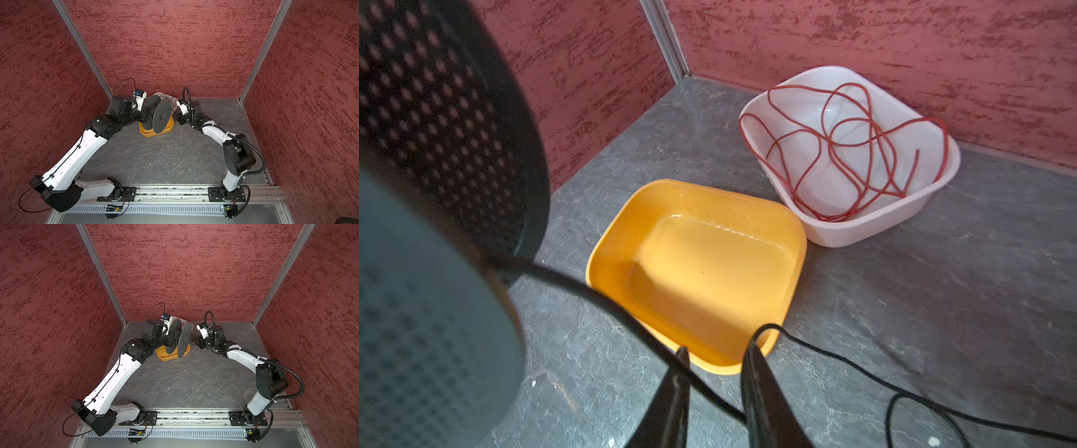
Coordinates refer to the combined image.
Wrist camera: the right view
[INFO] Euclidean distance to the white tub at <865, 232> from fingertips: 9 inches
